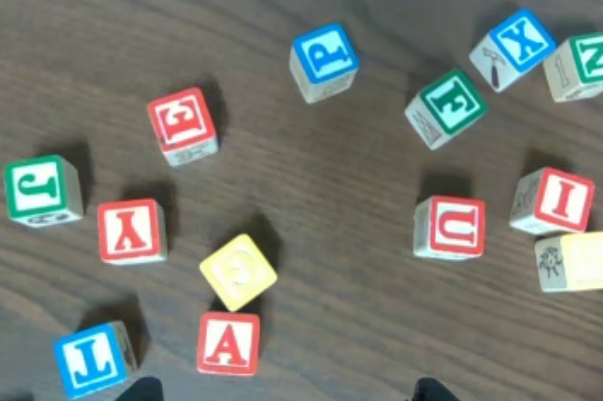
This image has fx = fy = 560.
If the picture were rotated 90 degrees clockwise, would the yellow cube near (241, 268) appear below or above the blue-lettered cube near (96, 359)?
Below
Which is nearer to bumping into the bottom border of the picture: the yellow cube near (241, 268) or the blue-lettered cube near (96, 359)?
The blue-lettered cube
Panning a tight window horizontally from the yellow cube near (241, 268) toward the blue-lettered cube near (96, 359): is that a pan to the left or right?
Left
